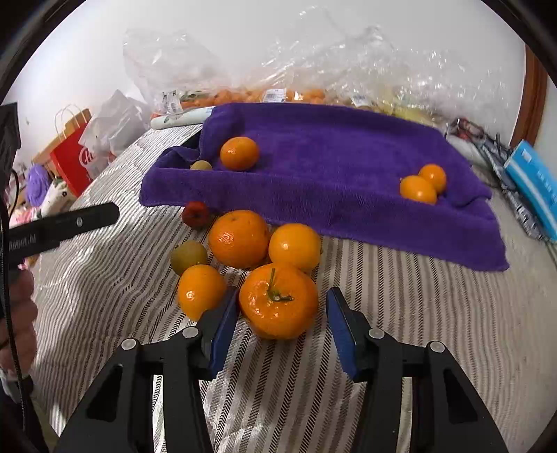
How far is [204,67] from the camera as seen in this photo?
30.7 cm

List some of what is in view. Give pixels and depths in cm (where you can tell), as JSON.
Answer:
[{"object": "blue box", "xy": [536, 181]}, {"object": "small red fruit", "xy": [195, 214], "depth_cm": 16.8}, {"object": "small yellow-green fruit", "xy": [201, 165]}, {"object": "purple towel", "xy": [330, 164], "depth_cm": 22.1}]

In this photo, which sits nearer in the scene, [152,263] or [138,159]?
[152,263]

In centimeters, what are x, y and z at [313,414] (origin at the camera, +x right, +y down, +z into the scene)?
(1.7, 9.5, 8.6)

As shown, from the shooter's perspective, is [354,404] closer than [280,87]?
Yes

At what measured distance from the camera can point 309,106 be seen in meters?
0.28

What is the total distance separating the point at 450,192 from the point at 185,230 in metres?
0.27

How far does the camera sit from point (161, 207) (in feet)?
0.67

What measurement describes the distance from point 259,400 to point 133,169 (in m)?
0.36

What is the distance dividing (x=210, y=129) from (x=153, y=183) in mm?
112

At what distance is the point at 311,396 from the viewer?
0.304ft

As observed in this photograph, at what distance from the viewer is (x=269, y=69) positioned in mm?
335

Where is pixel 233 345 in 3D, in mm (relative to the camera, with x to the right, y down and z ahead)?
(-29, 64, 115)

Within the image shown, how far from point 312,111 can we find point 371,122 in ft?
0.30

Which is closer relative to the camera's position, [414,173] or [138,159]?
[414,173]

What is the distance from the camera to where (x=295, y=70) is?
324 millimetres

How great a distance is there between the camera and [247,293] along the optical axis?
10.4 cm

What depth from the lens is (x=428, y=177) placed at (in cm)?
16.7
